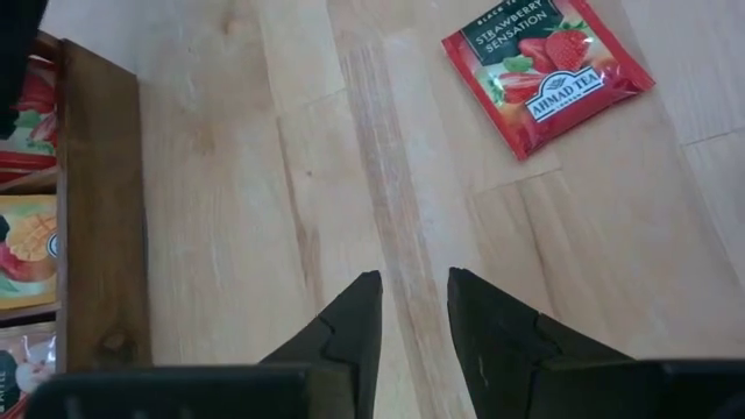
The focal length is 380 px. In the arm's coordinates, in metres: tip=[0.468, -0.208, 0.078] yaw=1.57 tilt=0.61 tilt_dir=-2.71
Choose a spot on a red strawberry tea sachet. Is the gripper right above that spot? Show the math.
Red strawberry tea sachet: pixel (547, 68)
Where the gripper would land: (443, 283)
Error right in the image ≈ 0.054 m
Error up in the image ≈ 0.098 m
Image right, in the arm's axes = (cos(yaw), sin(yaw)) = (cos(1.57), sin(1.57)) = (0.001, 1.000)
Image up, in the arm's axes = (-sin(yaw), cos(yaw)) = (-1.000, 0.001)
Move = error right × image right + error up × image up = 0.054 × (0.001, 1.000) + 0.098 × (-1.000, 0.001) = (-0.098, 0.054) m
Goal = tip + move = (0.468, -0.208) + (-0.098, 0.054) = (0.370, -0.154) m
Length of the move = √((-0.098)² + 0.054²) = 0.112 m
Lined up (within 0.02 m)? 0.112 ≥ 0.02, so no
